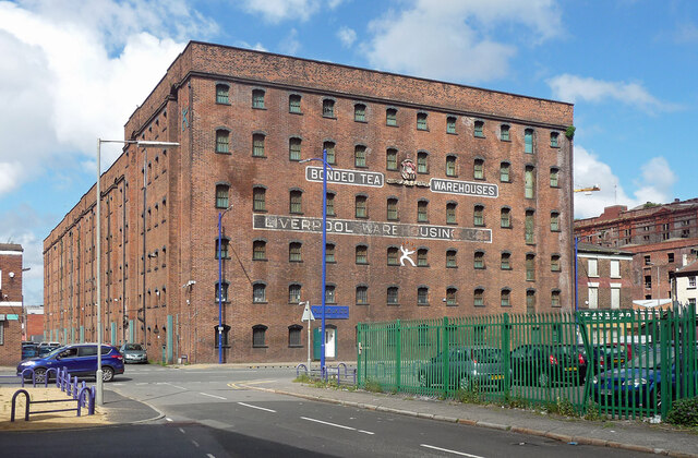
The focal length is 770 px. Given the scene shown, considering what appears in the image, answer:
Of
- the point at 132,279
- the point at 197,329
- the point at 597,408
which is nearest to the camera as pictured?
the point at 597,408

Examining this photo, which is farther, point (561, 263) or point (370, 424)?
point (561, 263)

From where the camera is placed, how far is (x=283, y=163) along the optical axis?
177ft

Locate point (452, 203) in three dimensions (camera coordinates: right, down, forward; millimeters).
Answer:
(8111, -2017, 60562)

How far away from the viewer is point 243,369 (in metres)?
45.4

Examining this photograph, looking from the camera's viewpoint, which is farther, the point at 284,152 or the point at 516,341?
the point at 284,152

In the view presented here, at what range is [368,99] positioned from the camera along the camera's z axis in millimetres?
57344

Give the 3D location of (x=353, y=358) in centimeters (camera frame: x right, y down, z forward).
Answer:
(35, 935, 5566)

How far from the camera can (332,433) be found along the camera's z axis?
16.3 meters

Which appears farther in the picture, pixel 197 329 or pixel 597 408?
pixel 197 329

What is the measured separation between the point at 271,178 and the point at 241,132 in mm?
3724

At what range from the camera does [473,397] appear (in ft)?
69.7

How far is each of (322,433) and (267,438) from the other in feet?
4.63

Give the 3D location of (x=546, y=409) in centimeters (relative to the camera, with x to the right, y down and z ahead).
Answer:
(480, 438, 1866)

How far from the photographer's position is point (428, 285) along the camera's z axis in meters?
59.0

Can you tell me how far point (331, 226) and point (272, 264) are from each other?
532 cm

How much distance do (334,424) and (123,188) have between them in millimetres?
61959

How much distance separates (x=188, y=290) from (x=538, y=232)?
97.4 ft

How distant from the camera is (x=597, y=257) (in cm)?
7075

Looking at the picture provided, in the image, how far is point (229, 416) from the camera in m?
19.9

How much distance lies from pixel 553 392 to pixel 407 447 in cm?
584

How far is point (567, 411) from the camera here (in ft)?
59.2

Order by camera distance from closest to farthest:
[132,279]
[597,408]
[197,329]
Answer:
[597,408]
[197,329]
[132,279]
